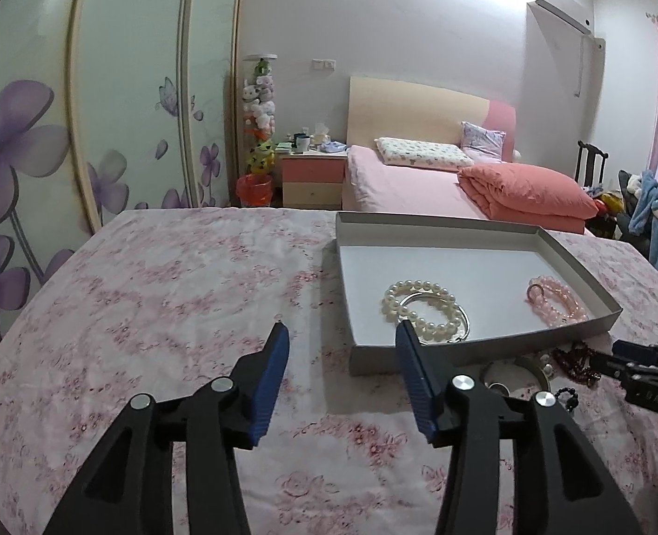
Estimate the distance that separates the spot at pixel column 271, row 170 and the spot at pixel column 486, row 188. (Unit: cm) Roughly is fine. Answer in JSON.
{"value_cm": 146}
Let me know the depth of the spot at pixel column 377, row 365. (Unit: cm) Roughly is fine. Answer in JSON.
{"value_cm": 19}
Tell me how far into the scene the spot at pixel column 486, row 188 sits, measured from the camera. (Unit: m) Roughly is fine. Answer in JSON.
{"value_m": 1.23}
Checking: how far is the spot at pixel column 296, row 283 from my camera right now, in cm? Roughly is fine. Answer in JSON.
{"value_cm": 28}
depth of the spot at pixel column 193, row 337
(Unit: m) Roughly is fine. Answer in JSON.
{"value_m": 0.22}
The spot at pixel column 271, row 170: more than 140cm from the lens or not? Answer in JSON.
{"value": true}
